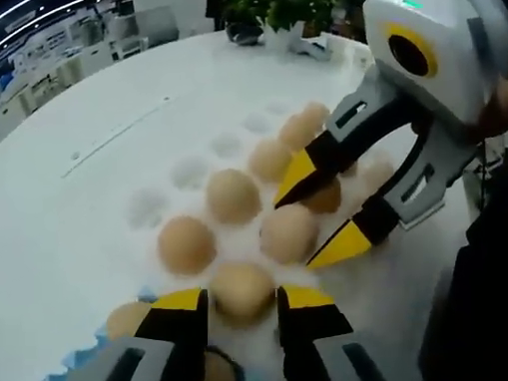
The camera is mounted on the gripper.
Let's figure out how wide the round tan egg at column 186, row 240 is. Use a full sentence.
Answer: The span of the round tan egg at column 186, row 240 from edge to edge is 3.9 centimetres.
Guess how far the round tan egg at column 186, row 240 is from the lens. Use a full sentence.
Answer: The round tan egg at column 186, row 240 is at a depth of 13.3 centimetres.
